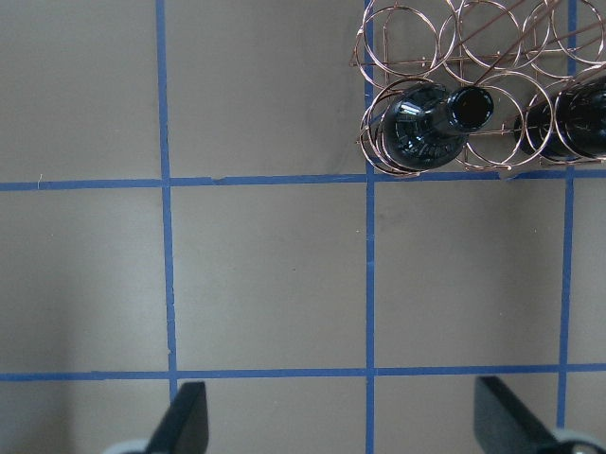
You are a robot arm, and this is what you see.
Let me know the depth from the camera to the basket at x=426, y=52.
~0.508m
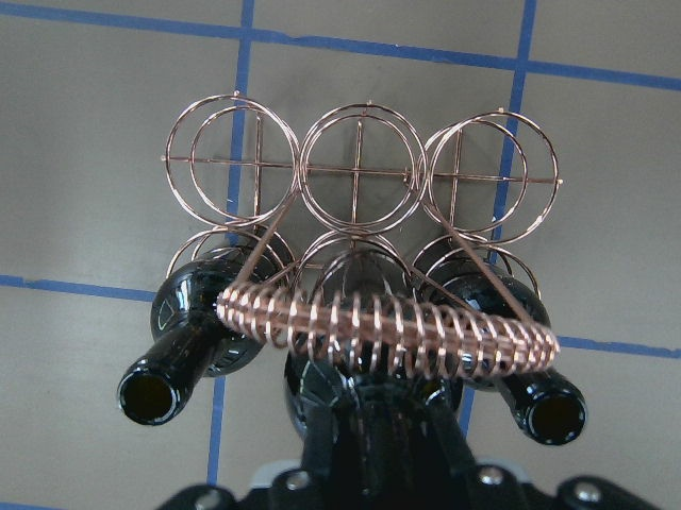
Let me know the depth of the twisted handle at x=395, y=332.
~0.144m
